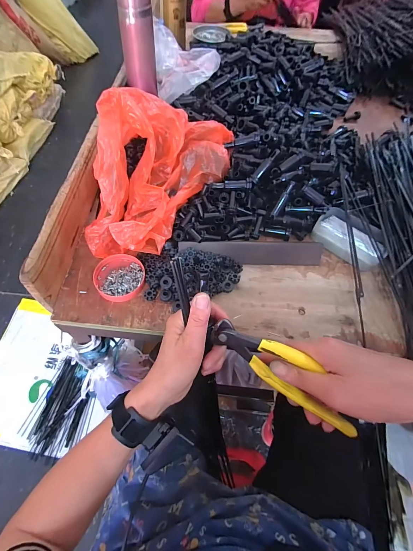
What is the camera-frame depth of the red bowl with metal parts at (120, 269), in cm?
43.3
